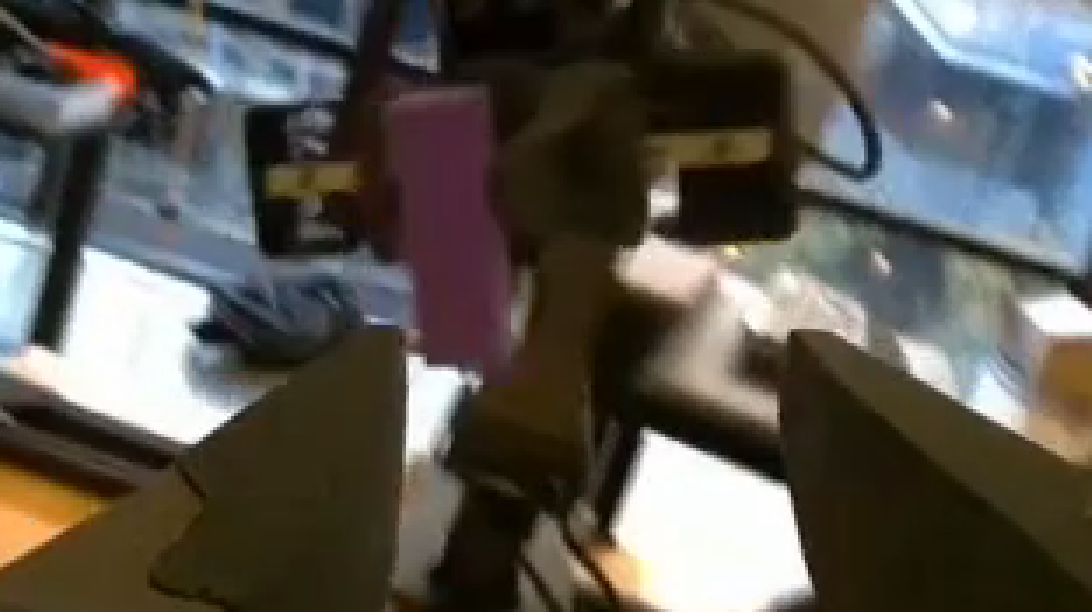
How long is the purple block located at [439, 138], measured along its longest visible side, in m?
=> 0.080
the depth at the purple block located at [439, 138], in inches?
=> 12.1
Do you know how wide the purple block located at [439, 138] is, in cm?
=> 2.7
